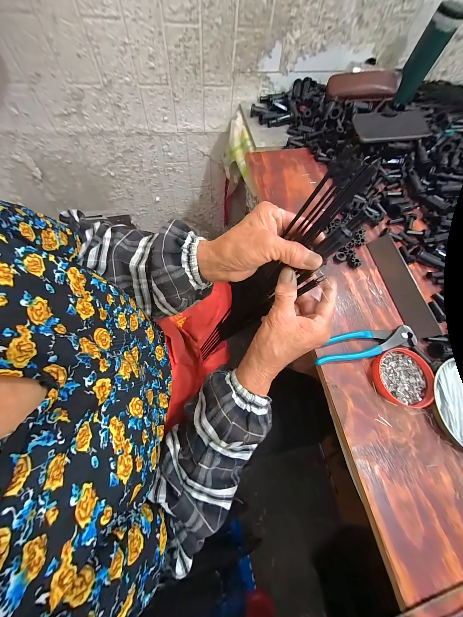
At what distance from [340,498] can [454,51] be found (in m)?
1.496

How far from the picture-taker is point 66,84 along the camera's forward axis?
49.5cm

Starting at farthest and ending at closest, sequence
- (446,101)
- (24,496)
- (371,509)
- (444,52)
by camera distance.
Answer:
1. (446,101)
2. (444,52)
3. (371,509)
4. (24,496)

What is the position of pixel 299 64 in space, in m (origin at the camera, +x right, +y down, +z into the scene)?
(0.176, -0.635, 0.545)

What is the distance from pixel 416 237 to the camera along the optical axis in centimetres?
41.1

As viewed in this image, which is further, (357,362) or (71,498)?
(357,362)

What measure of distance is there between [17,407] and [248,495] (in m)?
1.063

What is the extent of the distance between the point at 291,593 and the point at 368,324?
1.061m

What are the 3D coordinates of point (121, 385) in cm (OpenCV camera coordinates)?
(-10.5, 7.3, 20.0)

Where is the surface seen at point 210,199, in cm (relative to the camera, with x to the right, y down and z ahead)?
(-8.9, -45.4, 86.8)

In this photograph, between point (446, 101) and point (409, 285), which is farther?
point (446, 101)

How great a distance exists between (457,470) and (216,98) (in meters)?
0.909

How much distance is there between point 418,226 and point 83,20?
802mm

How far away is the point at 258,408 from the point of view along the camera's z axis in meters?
0.235

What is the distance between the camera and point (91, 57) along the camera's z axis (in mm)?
465

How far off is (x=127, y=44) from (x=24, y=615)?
82.3 cm

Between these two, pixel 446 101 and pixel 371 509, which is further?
pixel 446 101

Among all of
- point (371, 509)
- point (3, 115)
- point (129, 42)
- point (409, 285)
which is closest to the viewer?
point (371, 509)

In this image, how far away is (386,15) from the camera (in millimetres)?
496

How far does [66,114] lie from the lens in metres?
0.541

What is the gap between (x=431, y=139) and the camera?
47.1cm

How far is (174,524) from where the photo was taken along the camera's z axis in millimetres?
214

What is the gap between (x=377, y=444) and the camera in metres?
0.278
